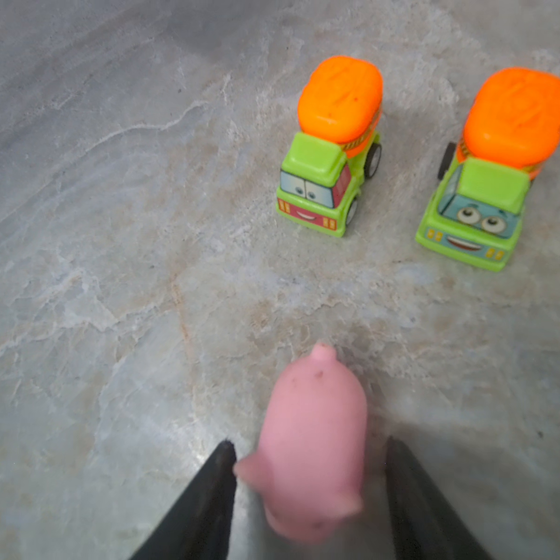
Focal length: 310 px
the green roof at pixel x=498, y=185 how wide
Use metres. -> Best guess: 0.011 metres.
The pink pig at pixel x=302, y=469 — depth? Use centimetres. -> The camera is 8.1 centimetres from the pink pig at pixel x=302, y=469.
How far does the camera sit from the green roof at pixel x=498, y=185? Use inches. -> Around 3.5 inches.
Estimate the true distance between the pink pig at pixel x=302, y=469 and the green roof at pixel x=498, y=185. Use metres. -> 0.090 metres
